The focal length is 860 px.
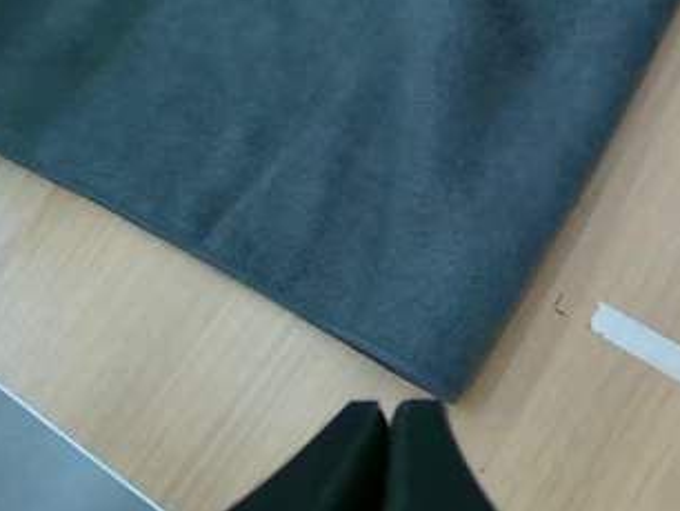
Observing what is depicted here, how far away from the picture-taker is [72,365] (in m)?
0.37

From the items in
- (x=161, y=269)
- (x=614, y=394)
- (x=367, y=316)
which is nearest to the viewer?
(x=614, y=394)

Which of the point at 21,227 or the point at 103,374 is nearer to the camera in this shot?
the point at 103,374

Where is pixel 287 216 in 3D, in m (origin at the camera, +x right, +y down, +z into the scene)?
(-0.020, -0.016, 0.364)

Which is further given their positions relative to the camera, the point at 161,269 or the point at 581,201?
the point at 161,269

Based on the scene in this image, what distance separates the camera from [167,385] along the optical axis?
0.36m

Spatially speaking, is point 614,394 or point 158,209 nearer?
point 614,394

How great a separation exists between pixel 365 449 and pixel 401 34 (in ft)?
1.01

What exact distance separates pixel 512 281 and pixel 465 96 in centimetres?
8.6

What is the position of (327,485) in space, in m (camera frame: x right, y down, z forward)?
(-0.001, 0.023, 0.091)

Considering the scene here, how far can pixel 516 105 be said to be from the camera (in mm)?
354

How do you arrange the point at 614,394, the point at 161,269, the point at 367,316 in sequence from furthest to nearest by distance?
the point at 161,269 → the point at 367,316 → the point at 614,394

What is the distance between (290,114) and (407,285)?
3.89 inches

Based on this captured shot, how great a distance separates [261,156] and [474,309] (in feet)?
0.39

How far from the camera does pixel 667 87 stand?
34.4 centimetres

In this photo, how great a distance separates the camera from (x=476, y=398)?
0.32 meters

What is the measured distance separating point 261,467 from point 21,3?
0.26 meters

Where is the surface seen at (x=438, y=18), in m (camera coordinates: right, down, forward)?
(0.044, -0.106, 0.380)

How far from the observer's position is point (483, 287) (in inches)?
12.87

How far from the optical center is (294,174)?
370 millimetres

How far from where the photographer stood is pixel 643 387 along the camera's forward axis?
304 mm

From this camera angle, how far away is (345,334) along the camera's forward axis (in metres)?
0.34

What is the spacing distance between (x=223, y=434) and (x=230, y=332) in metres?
0.04
